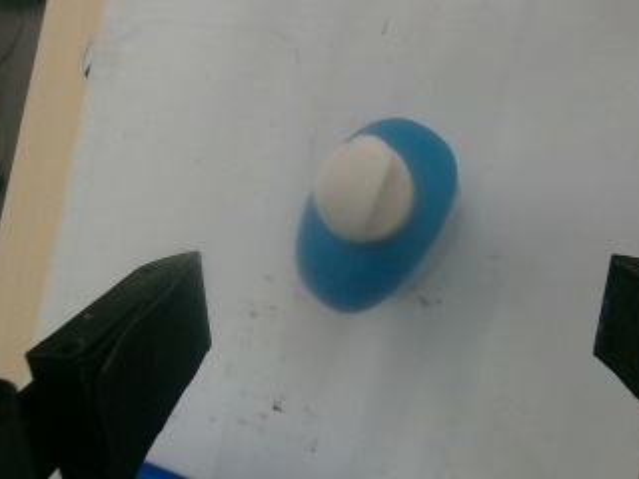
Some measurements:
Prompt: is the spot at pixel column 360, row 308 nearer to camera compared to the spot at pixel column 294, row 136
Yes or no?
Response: Yes

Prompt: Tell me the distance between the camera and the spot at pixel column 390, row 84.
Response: Its depth is about 331 mm.

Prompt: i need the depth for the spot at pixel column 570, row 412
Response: The depth is 281 mm.

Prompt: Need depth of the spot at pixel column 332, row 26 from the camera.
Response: I'd estimate 348 mm.

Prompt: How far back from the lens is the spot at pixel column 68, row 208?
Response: 418 mm.

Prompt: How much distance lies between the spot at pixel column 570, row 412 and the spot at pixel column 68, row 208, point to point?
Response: It comes to 448 mm.

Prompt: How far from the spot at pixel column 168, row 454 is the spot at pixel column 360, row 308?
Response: Just about 285 mm.

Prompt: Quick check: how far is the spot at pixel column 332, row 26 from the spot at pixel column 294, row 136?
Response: Close to 93 mm.

